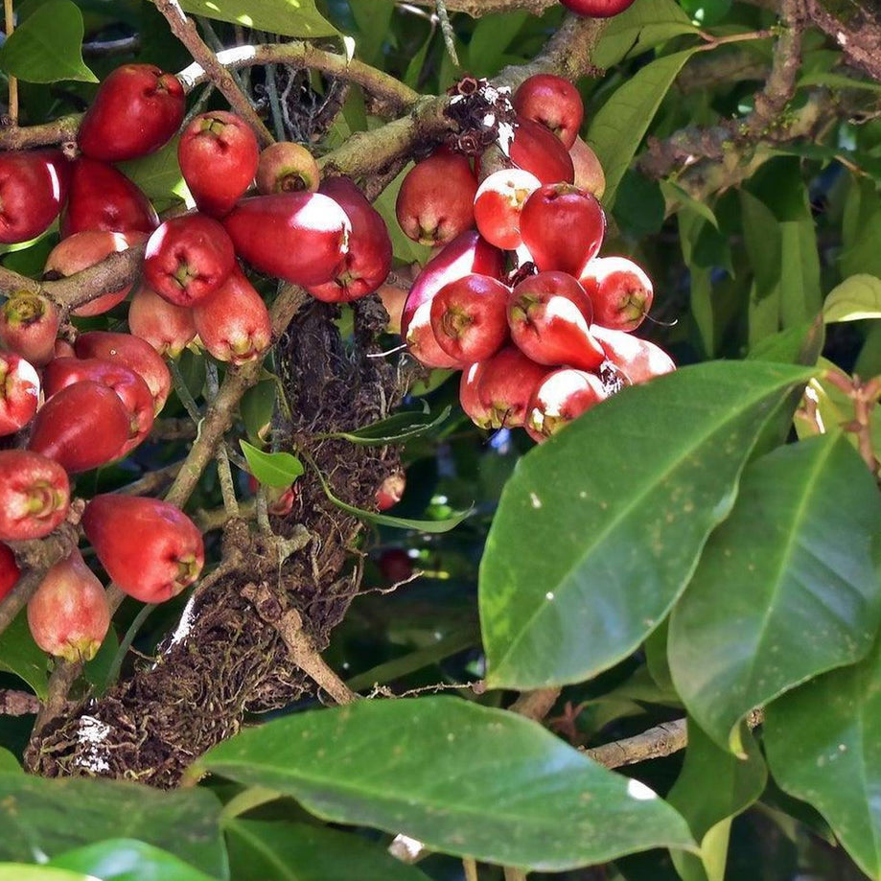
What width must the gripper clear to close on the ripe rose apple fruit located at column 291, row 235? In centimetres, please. About 4.4 cm across.
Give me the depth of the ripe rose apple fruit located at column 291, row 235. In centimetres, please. The depth is 111.2 cm.
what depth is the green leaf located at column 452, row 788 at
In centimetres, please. The camera is 87.4 cm from the green leaf located at column 452, row 788.
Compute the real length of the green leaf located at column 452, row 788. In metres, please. Estimated 0.186 m.
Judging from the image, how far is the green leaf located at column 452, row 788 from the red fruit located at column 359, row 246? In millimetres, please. They're about 349 mm apart.
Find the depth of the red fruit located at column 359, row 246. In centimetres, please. 114.8 cm.
